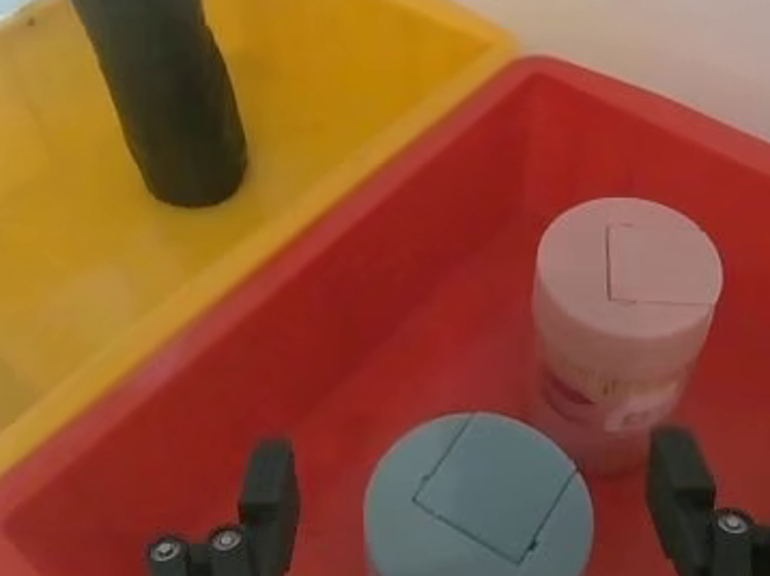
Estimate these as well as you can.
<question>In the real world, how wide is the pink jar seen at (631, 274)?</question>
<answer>Close to 4.3 centimeters.</answer>
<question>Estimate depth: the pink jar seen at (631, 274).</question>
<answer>Close to 21.8 centimeters.</answer>
